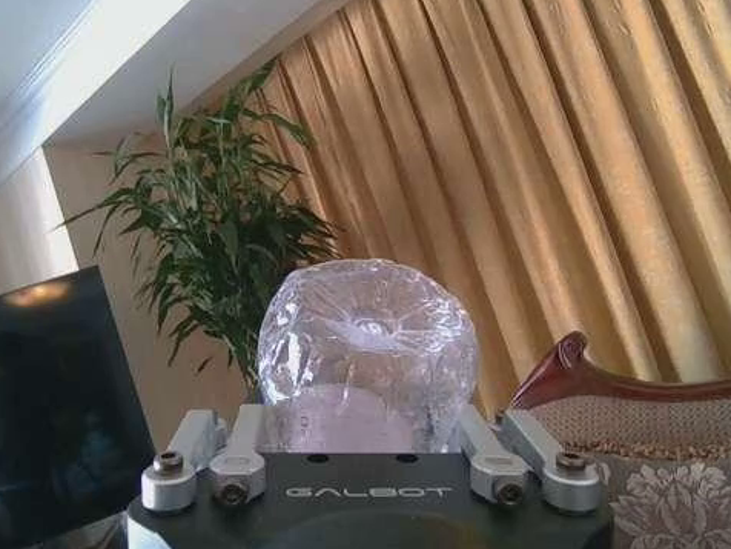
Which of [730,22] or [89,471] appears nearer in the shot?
[730,22]

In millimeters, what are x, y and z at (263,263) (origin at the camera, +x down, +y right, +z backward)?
(-37, -347, -2018)

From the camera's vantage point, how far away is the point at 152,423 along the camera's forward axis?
8.566ft

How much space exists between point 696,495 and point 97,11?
7.661 ft

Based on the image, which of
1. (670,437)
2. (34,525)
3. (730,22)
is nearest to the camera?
(670,437)

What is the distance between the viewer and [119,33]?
2099 millimetres

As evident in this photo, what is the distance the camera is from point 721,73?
6.005 feet

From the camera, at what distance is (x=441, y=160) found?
7.810 ft

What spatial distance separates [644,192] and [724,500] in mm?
1043

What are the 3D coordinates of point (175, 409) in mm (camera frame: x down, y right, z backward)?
(611, -856, -2665)

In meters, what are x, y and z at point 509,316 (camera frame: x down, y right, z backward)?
(0.157, 0.544, -2.348)

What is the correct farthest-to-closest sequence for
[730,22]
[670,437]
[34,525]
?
1. [34,525]
2. [730,22]
3. [670,437]

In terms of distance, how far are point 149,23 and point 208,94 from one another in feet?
2.33

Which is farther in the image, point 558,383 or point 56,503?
point 56,503

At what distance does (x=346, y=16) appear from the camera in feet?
8.23

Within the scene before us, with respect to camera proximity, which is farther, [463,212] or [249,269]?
[463,212]

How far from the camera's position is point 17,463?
6.986 ft

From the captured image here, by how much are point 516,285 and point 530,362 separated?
0.957 feet

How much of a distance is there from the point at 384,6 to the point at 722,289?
159.2 cm

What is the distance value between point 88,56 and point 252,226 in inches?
38.85

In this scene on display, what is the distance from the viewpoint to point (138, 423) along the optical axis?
2.29m

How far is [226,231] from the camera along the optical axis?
1888 mm

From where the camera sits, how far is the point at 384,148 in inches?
98.80
